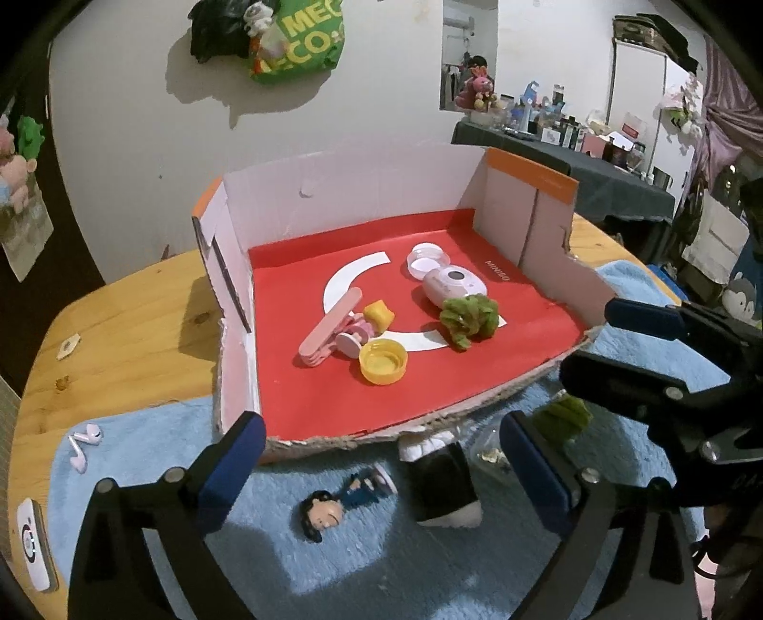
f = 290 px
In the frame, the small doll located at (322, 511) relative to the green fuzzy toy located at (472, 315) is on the left.
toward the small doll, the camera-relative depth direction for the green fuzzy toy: closer
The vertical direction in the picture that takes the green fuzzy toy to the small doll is down.
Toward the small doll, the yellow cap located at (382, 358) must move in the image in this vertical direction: down.
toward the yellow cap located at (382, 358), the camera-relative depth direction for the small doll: farther
